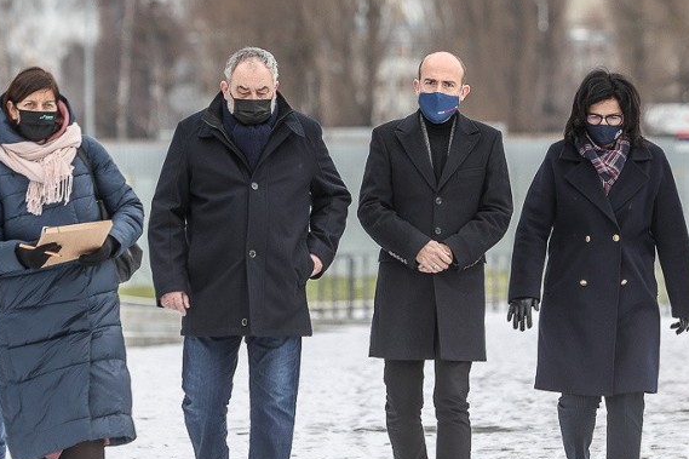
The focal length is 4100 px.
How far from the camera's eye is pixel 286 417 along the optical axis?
15399 millimetres

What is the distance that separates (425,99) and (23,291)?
2153mm

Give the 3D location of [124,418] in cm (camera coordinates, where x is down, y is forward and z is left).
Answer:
(65, 1417, 76)

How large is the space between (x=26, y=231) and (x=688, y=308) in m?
2.82

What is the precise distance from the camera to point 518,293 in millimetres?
15780

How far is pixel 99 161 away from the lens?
14711 millimetres

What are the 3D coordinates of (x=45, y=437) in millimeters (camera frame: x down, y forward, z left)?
(707, 13926, 1015)

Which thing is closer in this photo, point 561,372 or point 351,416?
point 561,372

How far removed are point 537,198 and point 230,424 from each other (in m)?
7.31

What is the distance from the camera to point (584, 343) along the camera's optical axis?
1583 cm

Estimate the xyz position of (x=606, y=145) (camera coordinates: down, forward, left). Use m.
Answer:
(-0.32, 15.92, -1.02)

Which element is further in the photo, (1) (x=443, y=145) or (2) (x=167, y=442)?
(2) (x=167, y=442)

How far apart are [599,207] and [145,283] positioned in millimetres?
43445

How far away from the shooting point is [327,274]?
56163mm

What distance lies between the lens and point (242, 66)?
15.3m

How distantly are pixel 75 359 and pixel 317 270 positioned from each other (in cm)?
187

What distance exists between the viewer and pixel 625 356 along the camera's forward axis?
1580cm

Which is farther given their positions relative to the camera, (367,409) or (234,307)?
(367,409)

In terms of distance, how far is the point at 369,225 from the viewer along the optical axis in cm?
1563

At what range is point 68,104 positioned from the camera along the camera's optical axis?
1463cm

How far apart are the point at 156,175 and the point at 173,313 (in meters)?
15.0
